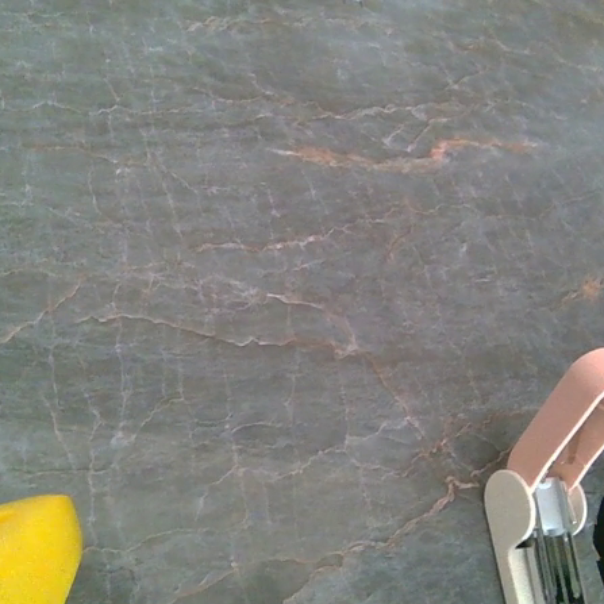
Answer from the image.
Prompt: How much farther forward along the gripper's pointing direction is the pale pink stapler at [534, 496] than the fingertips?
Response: Roughly 0.078 meters.

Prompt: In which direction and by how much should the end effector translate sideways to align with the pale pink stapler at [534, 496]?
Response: 0.072 meters to the right.

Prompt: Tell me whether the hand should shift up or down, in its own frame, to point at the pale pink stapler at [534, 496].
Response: Down.

